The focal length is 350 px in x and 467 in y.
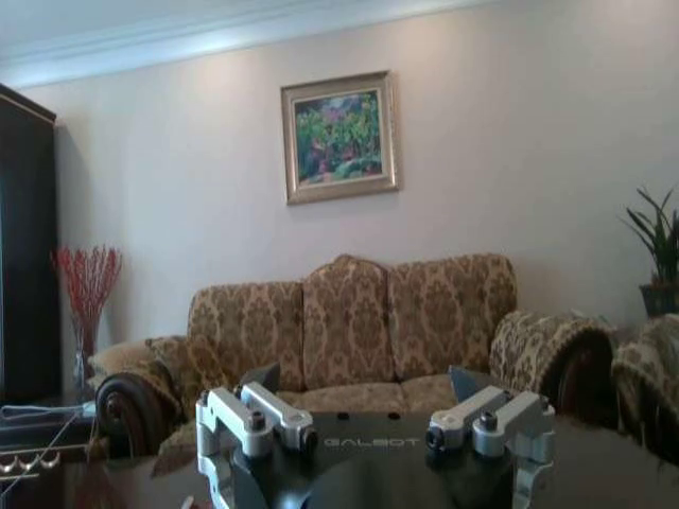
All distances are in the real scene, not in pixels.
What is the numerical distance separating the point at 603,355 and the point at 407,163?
57.00 inches

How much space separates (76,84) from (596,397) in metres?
3.695

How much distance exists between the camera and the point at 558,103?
2359 mm

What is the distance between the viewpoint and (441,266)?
6.864 feet

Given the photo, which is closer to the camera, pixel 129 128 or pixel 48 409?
pixel 48 409

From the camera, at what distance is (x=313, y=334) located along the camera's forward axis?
2.089 meters

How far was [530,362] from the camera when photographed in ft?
4.813

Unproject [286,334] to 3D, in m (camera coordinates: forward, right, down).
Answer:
(2.100, -0.341, 0.341)

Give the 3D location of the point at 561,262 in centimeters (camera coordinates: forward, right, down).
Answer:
(229.4, 146.4, 1.4)

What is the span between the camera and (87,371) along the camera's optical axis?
2328 mm

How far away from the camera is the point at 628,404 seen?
1307 mm

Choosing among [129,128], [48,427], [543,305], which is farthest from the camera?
[129,128]

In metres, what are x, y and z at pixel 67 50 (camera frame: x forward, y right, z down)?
(2.695, -2.171, -1.236)

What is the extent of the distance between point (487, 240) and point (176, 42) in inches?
100.96

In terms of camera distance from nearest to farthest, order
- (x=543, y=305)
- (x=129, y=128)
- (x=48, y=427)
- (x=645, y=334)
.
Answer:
(x=645, y=334), (x=48, y=427), (x=543, y=305), (x=129, y=128)

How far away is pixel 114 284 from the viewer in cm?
256.1

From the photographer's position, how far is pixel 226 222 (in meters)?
2.521

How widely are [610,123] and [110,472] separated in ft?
9.973

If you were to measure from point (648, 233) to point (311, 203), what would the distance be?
2146 millimetres

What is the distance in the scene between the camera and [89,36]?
104.23 inches

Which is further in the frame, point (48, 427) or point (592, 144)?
point (592, 144)

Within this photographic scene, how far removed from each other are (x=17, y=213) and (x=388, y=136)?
2.566m

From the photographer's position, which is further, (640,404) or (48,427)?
(48,427)
